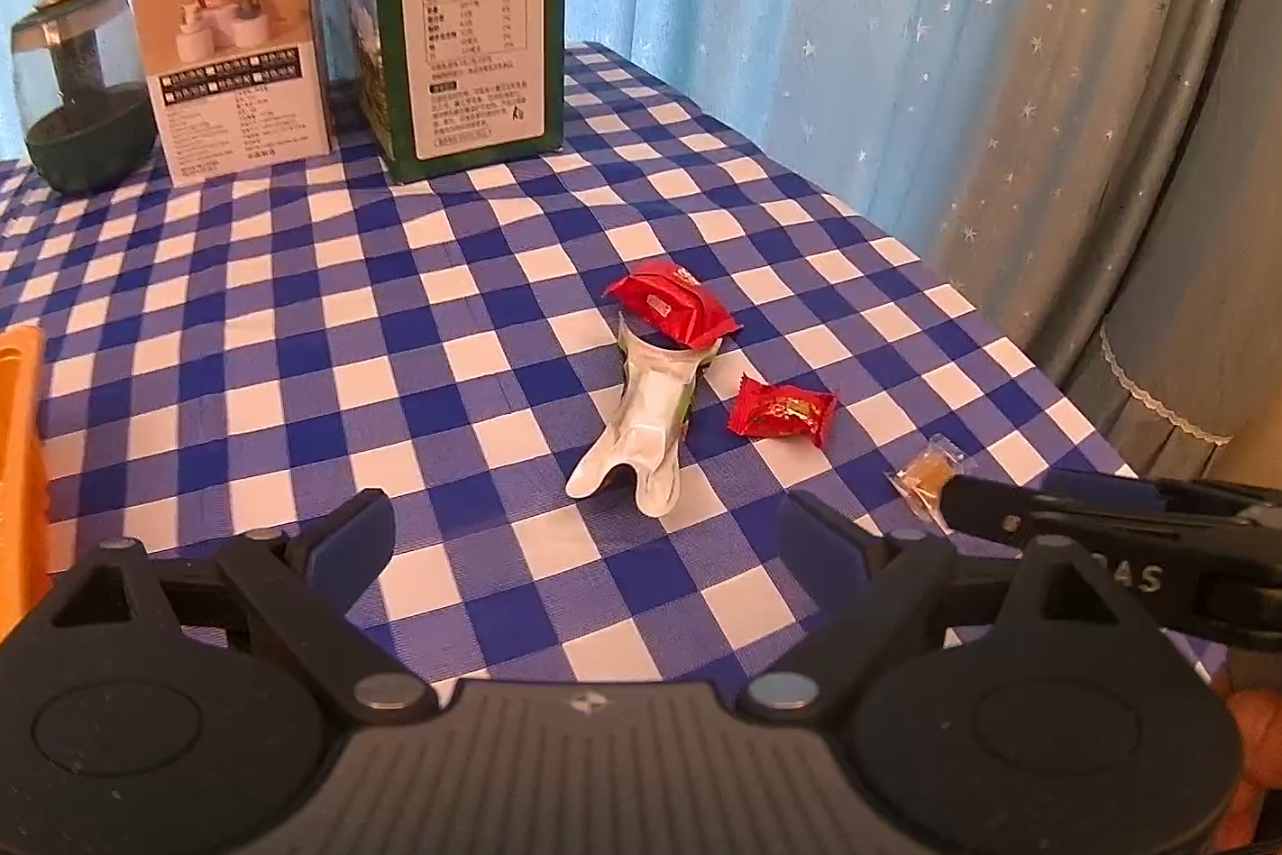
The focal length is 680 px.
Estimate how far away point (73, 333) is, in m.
0.317
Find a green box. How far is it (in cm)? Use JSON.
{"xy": [471, 26], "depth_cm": 39.4}
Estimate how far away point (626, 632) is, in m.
0.226
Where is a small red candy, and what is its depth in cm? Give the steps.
Location: (782, 411)
Edge pixels: (731, 404), (831, 423)
Span in pixels = √((831 − 731)² + (423 − 404)²) = 102 px
Real span ≈ 4.7 cm
Distance from the camera = focal length × real span ÷ span in pixels = 680 × 4.7 ÷ 102 = 31.3 cm
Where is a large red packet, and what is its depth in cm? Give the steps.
Location: (671, 303)
Edge pixels: (629, 270), (715, 343)
Span in pixels = √((715 − 629)² + (343 − 270)²) = 113 px
Real span ≈ 5.7 cm
Distance from the camera = focal length × real span ÷ span in pixels = 680 × 5.7 ÷ 113 = 34.3 cm
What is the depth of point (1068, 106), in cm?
84.1
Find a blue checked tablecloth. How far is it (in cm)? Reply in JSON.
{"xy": [245, 324], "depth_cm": 33.3}
